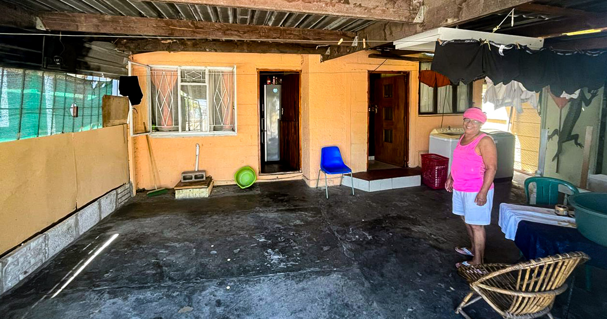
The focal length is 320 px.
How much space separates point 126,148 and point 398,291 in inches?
183

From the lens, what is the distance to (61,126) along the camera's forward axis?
3523 mm

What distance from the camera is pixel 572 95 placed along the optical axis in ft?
11.4

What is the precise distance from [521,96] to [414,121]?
7.80ft

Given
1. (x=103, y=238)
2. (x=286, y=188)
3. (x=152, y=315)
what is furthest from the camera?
(x=286, y=188)

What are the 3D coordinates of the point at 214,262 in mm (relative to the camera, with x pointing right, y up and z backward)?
(-861, -996, -3133)

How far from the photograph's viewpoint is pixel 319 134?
230 inches

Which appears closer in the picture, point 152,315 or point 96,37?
point 152,315

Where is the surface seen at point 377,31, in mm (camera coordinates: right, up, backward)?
(856, 1492, -3744)

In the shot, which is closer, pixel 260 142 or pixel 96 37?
pixel 96 37

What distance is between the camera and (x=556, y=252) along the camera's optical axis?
2.10m

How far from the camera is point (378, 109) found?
24.0ft

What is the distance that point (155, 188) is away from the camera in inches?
223

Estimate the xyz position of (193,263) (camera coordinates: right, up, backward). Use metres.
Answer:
(-1.05, -1.00, -3.10)

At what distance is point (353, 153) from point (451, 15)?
3.64 metres

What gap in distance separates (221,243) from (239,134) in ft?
8.99

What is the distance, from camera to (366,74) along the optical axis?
6.02 m

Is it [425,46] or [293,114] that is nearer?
[425,46]

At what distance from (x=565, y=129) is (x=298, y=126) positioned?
4.56 meters

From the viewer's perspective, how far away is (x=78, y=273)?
2.92 metres

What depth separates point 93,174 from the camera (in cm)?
417

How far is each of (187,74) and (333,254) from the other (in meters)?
4.06

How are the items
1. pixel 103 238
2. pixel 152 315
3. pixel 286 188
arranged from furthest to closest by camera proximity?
pixel 286 188 → pixel 103 238 → pixel 152 315
